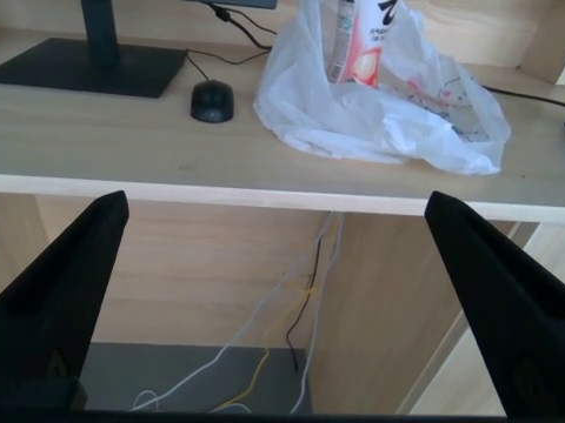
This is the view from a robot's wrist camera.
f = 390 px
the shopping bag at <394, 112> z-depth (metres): 0.354
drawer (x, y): not in this picture
